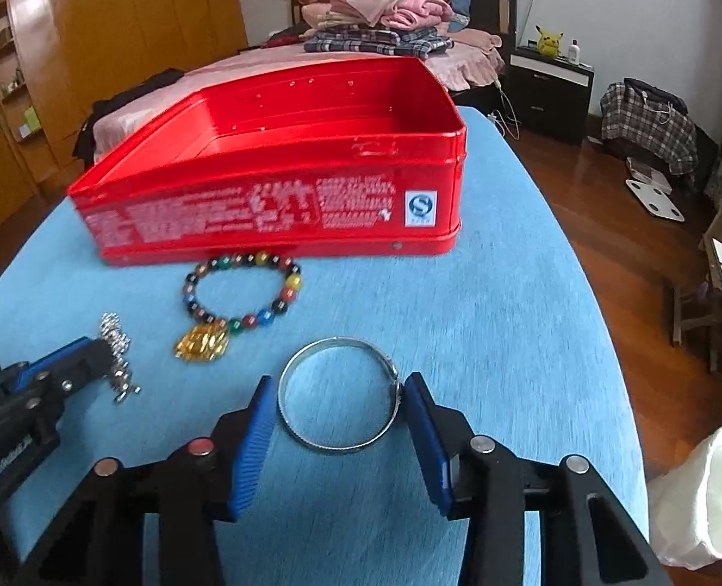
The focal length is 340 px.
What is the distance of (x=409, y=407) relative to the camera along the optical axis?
0.10m

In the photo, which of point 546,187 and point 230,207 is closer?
point 230,207

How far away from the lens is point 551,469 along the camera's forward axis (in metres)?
0.07

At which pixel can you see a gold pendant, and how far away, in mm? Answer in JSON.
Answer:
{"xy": [203, 343], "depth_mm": 138}

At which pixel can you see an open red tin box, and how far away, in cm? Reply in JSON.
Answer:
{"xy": [275, 197], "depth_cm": 15.0}

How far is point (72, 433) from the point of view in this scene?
0.360 ft

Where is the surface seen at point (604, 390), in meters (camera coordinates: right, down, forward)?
(0.106, 0.041, 0.112)

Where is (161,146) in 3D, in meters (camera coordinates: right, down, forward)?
(-0.181, -0.136, 0.246)

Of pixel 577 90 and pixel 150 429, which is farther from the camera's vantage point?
pixel 577 90

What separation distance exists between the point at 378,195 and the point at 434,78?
0.410 ft

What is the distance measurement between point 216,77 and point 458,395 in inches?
56.29

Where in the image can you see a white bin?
(705, 496)

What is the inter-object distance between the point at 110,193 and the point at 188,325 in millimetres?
93

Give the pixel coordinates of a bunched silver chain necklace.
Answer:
[118,345]

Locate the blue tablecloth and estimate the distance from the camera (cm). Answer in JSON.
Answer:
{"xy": [503, 307], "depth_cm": 14.7}

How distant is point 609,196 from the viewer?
1123mm

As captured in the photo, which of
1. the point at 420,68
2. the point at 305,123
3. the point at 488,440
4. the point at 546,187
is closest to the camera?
the point at 488,440

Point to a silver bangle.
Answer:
[340,393]

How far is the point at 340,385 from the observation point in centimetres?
12.8

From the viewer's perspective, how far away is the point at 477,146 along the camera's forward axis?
27.3 centimetres

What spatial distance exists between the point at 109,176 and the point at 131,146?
0.04 m

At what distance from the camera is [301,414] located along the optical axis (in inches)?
4.75

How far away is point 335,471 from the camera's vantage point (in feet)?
0.34
